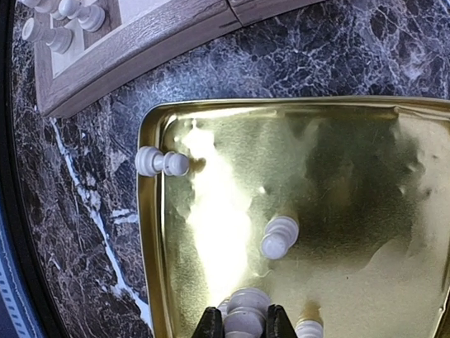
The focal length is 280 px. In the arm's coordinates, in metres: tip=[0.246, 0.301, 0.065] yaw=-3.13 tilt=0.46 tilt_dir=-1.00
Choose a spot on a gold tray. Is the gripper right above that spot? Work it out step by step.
Gold tray: pixel (379, 178)
Where the gripper would land: (268, 269)
Gap right in the picture ≈ 0.054 m
Gap up in the picture ≈ 0.048 m
Picture right, in the arm's axes = (cos(yaw), sin(yaw)) = (cos(-3.13), sin(-3.13)) = (-1.000, -0.012)
Picture up, in the arm's axes = (-sin(yaw), cos(yaw)) = (0.012, -1.000)
Move = gap right * picture right + gap up * picture up = 0.054 * (-1.000, -0.012) + 0.048 * (0.012, -1.000) = (-0.053, -0.049) m
Target = tip + move = (0.246, 0.301) + (-0.053, -0.049) = (0.193, 0.252) m
Length of the move = sqrt((-0.053)^2 + (-0.049)^2) = 0.072 m
Lined up (within 0.02 m)? 0.072 >= 0.02, so no
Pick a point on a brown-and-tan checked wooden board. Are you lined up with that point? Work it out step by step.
Brown-and-tan checked wooden board: pixel (161, 16)
Where the gripper would land: (268, 269)
Gap right in the picture ≈ -0.049 m
Gap up in the picture ≈ 0.130 m
Picture right, in the arm's axes = (cos(yaw), sin(yaw)) = (cos(-3.13), sin(-3.13)) = (-1.000, -0.012)
Picture up, in the arm's axes = (-sin(yaw), cos(yaw)) = (0.012, -1.000)
Move = gap right * picture right + gap up * picture up = -0.049 * (-1.000, -0.012) + 0.130 * (0.012, -1.000) = (0.051, -0.129) m
Target = tip + move = (0.246, 0.301) + (0.051, -0.129) = (0.297, 0.172) m
Length of the move = sqrt(0.051^2 + (-0.129)^2) = 0.139 m
Lined up (within 0.02 m)? 0.139 >= 0.02, so no
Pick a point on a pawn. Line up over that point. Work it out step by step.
Pawn: pixel (91, 16)
Where the gripper would land: (268, 269)
Gap right in the picture ≈ -0.091 m
Gap up in the picture ≈ 0.138 m
Picture right, in the arm's axes = (cos(yaw), sin(yaw)) = (cos(-3.13), sin(-3.13)) = (-1.000, -0.012)
Picture up, in the arm's axes = (-sin(yaw), cos(yaw)) = (0.012, -1.000)
Move = gap right * picture right + gap up * picture up = -0.091 * (-1.000, -0.012) + 0.138 * (0.012, -1.000) = (0.093, -0.137) m
Target = tip + move = (0.246, 0.301) + (0.093, -0.137) = (0.339, 0.164) m
Length of the move = sqrt(0.093^2 + (-0.137)^2) = 0.166 m
Lined up already (within 0.02 m)? 0.166 >= 0.02, so no
